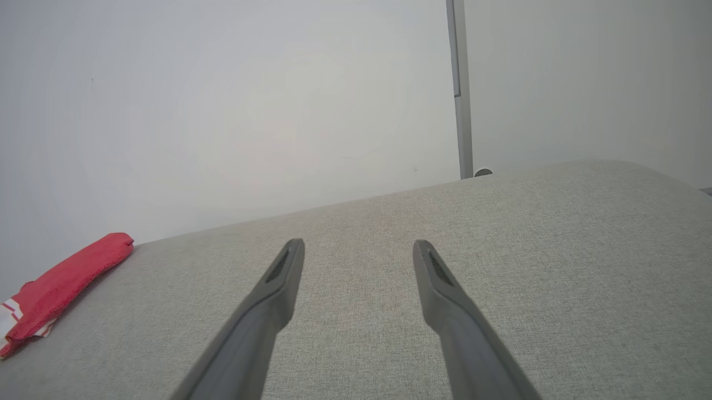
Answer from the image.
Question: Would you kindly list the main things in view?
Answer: Gripper fingers, a grey fabric-like surface, a red cloth-like item, a pale wall and a grey vertical strip.

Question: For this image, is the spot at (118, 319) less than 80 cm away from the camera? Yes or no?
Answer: Yes

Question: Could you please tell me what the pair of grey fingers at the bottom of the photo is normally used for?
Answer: They are normally used for gripping and picking up objects.

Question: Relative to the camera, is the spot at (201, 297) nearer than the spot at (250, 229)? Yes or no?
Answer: Yes

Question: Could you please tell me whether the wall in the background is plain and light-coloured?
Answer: Yes, the wall in the background is plain and light-coloured.

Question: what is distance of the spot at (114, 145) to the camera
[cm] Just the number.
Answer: 63.5

